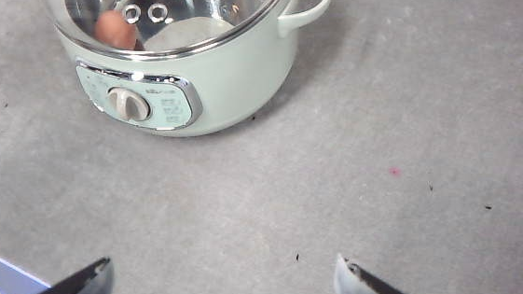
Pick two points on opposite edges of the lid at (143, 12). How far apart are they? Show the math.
Physical size ≈ 19.2 cm
Edges: (48, 12), (267, 12)
Size in pixels = 267 − 48 = 219 px
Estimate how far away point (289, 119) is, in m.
0.46
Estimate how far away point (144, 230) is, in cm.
42.0
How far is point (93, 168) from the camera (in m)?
0.46
